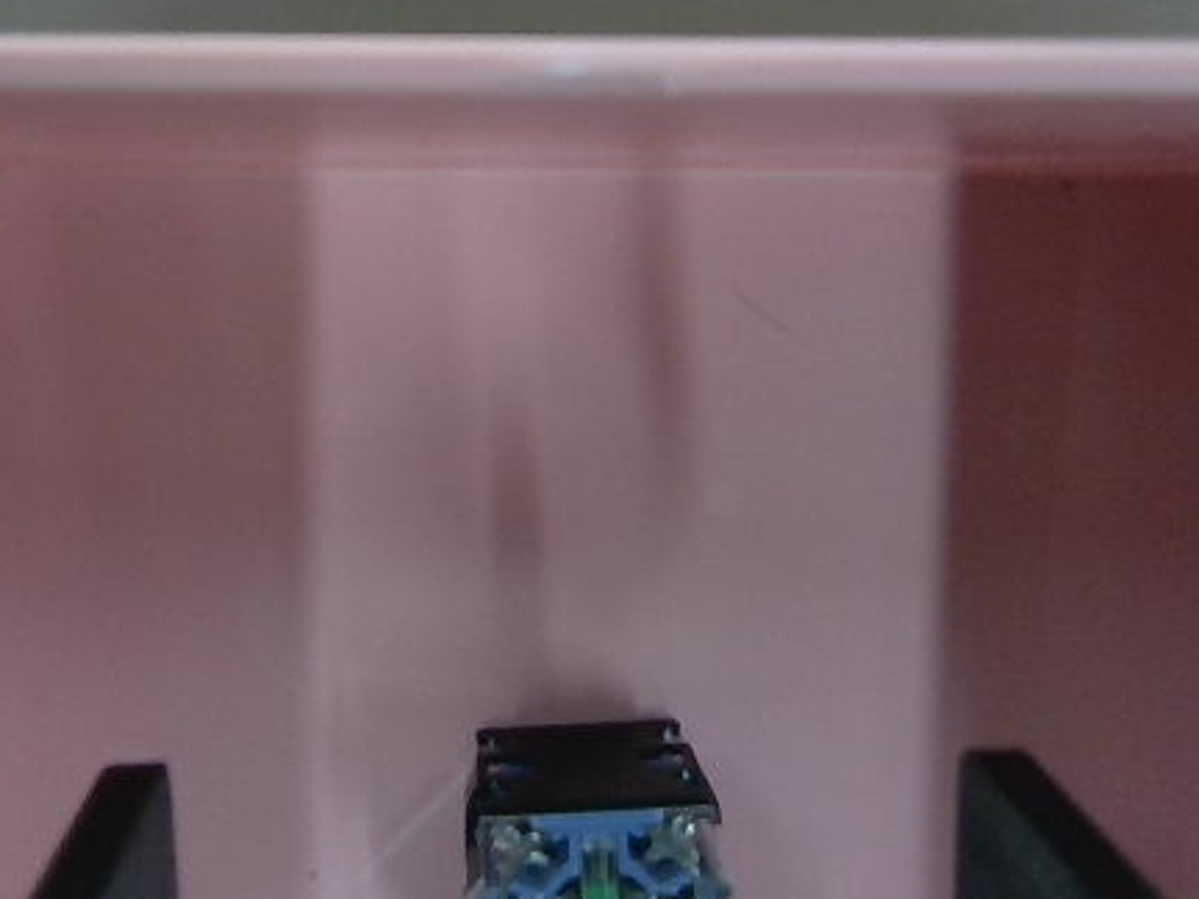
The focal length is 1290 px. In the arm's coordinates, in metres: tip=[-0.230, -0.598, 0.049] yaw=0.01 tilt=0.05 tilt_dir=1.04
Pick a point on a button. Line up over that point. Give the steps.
Button: at (592, 875)
Spot straight below the gripper: (533, 679)
Gap right in the picture ≈ 0.006 m
Gap up in the picture ≈ -0.018 m
Picture right, in the arm's axes = (cos(yaw), sin(yaw)) = (cos(0.01), sin(0.01)) = (1.000, 0.010)
Picture up, in the arm's axes = (-sin(yaw), cos(yaw)) = (-0.010, 1.000)
Move = gap right × picture right + gap up × picture up = 0.006 × (1.000, 0.010) + (-0.018) × (-0.010, 1.000) = (0.006, -0.018) m
New position = tip + move = (-0.230, -0.598) + (0.006, -0.018) = (-0.224, -0.616) m
Distance to move = √(0.006² + (-0.018)²) = 0.019 m
Lined up already (within 0.02 m)? 0.019 < 0.02, so yes
